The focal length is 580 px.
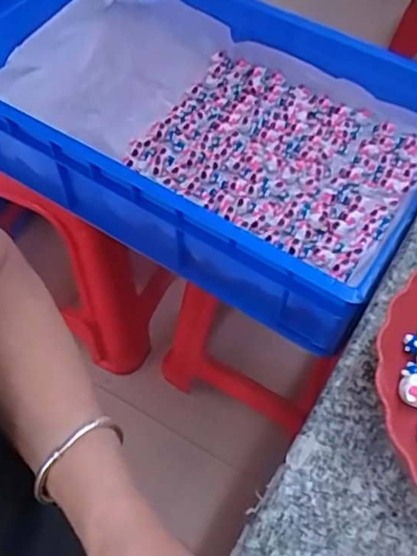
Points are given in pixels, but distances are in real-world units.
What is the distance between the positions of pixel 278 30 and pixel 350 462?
71.5 centimetres

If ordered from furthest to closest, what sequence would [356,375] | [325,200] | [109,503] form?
[325,200]
[356,375]
[109,503]

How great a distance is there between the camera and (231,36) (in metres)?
0.948

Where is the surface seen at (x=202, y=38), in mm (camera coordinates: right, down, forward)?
(-10, -398, 974)

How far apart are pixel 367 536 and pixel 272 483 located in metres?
0.065

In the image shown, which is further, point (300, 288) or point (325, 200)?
point (325, 200)

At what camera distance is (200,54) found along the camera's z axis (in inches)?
38.32

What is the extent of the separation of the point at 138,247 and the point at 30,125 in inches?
8.03

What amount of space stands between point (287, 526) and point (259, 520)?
0.018 m

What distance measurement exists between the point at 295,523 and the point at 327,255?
0.416 m

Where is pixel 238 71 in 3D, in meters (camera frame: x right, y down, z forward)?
(0.049, -0.332, 0.944)

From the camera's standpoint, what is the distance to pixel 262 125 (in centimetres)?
88.2

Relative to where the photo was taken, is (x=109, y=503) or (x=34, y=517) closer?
(x=109, y=503)

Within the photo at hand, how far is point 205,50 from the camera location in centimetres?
97.3

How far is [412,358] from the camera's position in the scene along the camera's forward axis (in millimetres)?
411

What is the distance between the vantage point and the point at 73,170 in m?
0.740

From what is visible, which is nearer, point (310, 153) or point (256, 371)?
point (310, 153)

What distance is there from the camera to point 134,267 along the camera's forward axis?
108.3cm

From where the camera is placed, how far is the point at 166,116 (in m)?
0.882

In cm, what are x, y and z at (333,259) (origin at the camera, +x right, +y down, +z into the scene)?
(15.4, -2.2, 72.1)

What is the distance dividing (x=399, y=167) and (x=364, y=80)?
0.147 metres

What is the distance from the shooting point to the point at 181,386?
1.160 metres

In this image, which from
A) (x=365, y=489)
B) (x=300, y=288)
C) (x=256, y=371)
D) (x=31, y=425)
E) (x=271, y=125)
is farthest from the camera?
(x=256, y=371)
